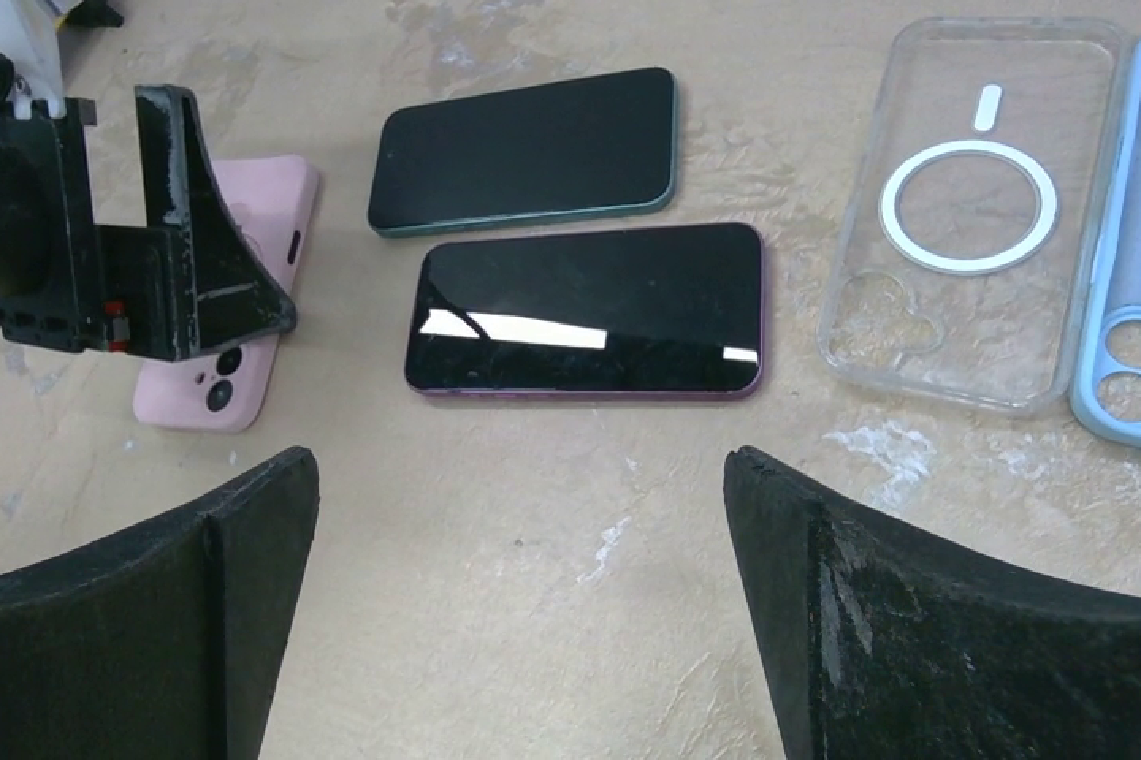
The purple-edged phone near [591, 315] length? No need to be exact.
The estimate for the length of the purple-edged phone near [591, 315] is 6 inches.
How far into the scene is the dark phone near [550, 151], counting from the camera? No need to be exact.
Seen from the camera, the dark phone near [550, 151] lies at a depth of 12 inches.
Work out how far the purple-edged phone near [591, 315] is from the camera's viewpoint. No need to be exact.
The purple-edged phone near [591, 315] sits 11 inches from the camera.
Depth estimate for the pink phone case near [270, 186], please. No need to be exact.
Seen from the camera, the pink phone case near [270, 186] lies at a depth of 14 inches.
